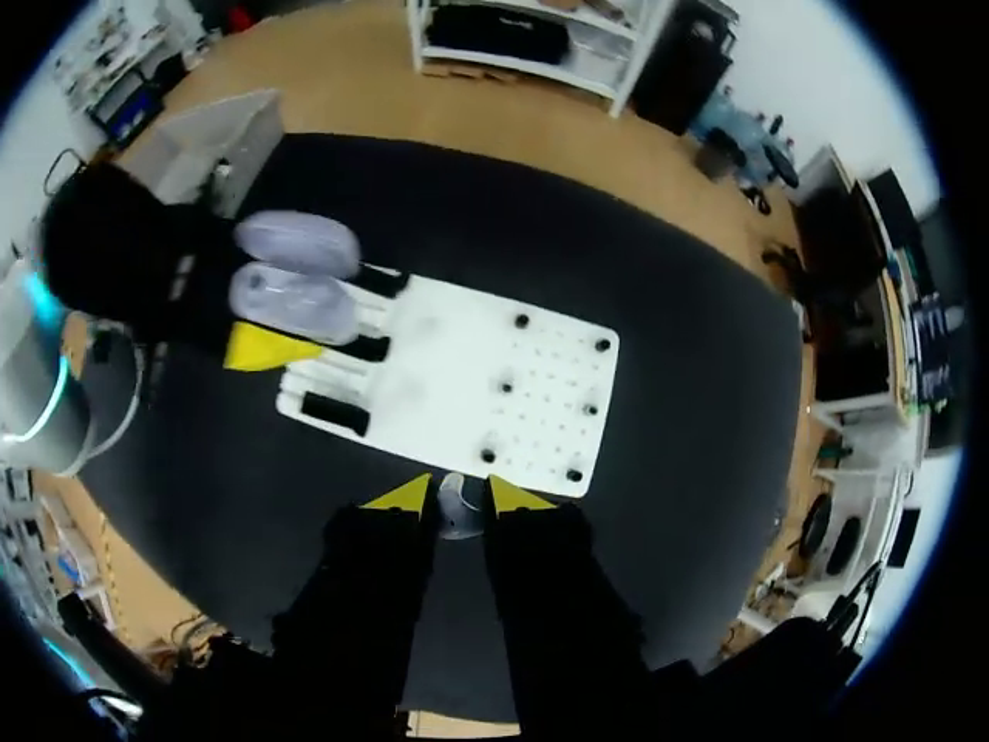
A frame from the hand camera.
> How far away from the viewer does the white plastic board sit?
28.1cm
